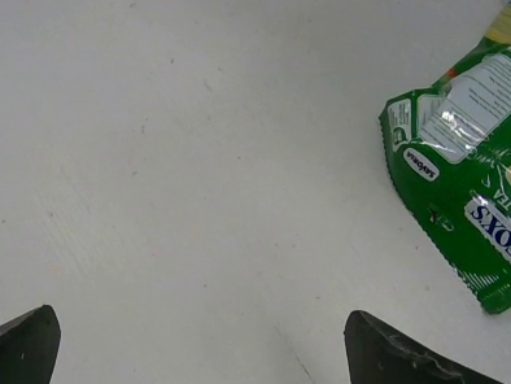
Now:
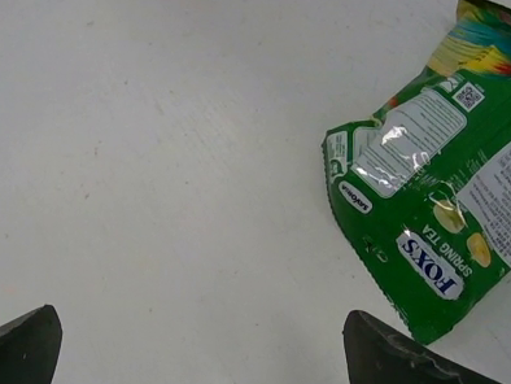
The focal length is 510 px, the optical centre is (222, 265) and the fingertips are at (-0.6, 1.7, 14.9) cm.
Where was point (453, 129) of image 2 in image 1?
out of view
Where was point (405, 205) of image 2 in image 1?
[474, 171]
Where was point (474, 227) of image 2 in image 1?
out of view
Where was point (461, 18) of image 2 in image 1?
out of view
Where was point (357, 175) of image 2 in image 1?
[423, 142]
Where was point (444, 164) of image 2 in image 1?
out of view
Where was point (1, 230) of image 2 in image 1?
[45, 209]
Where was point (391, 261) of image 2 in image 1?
[457, 229]
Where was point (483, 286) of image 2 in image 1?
out of view
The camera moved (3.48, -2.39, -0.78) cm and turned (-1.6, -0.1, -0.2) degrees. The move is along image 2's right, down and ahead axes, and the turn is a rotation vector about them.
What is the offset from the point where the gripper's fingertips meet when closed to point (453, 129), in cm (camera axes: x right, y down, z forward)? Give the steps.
Match in image 1: out of view, so can't triangulate
Estimated depth ~ 26.0 cm
Right of the camera = (x - centre x) * depth / focal length = (453 - 222) * 26.0 / 510 = 11.8 cm
Down from the camera = (y - centre y) * depth / focal length = (129 - 265) * 26.0 / 510 = -6.9 cm
From the fingertips = (right, down, depth) - fingertips = (11.8, -6.9, 26.0) - (-0.6, 1.7, 14.9) = (12.4, -8.6, 11.1) cm
Between the fingers? no
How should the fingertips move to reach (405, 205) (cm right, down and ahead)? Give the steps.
Match in image 1: (474, 171)
Lens distortion: small
Without the rotation = (474, 171) rotated by (1.6, 0.1, 0.2) degrees = (477, 157)
Shift in x = 477 - 405 = 72 px
Pixels from centre = 477 - 222 = 255 px
Depth = (focal length * move right - pixels from centre * move ahead) / shift = (510 * 3.48 - 255 * (-0.78)) / 72 = (1774.8 - (-198.9)) / 72 = 1973.7 / 72 = 27.4 cm
Right of the camera = (x - centre x) * depth / focal length = (405 - 222) * 27.4 / 510 = 9.8 cm
Down from the camera = (y - centre y) * depth / focal length = (205 - 265) * 27.4 / 510 = -3.2 cm
From the fingertips = (right, down, depth) - fingertips = (9.8, -3.2, 27.4) - (-0.6, 1.7, 14.9) = (10.4, -4.9, 12.5) cm
Between the fingers? no
